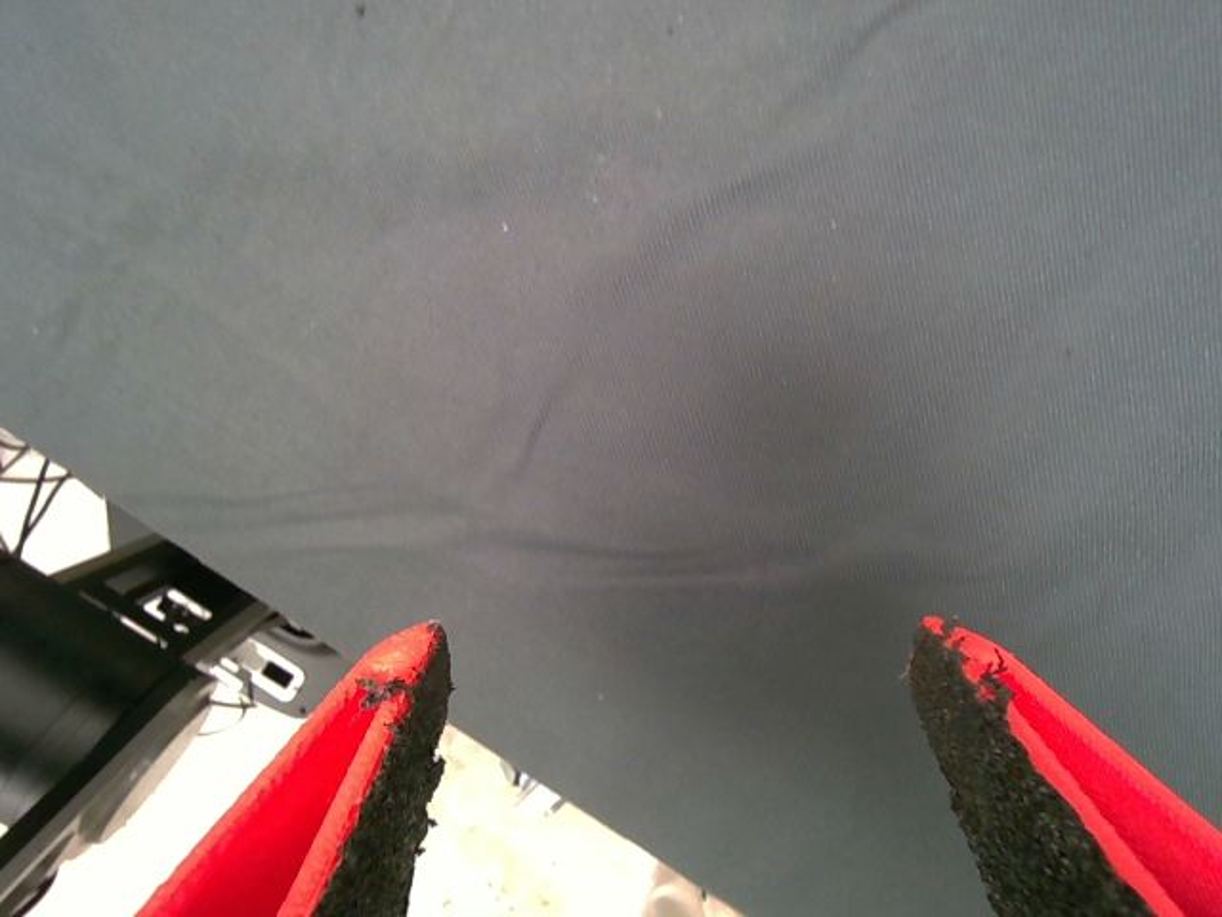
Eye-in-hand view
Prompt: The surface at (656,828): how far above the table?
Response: 0.0cm

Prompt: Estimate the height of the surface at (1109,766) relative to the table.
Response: 11.9cm

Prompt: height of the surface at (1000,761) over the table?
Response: 11.4cm

